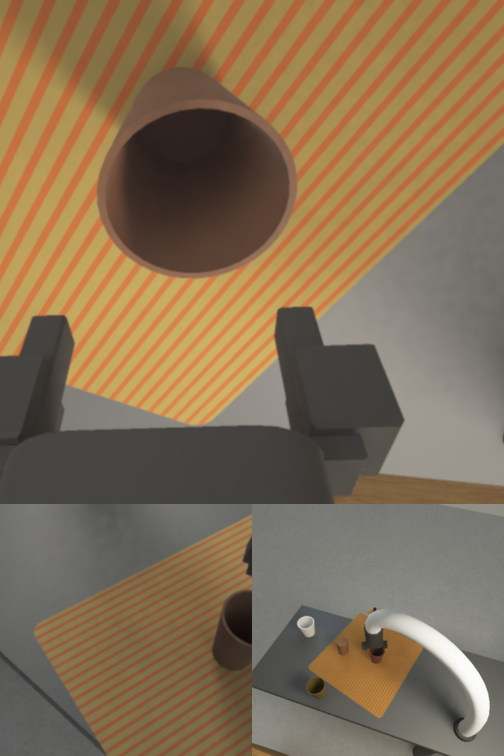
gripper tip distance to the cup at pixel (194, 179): 118 mm.
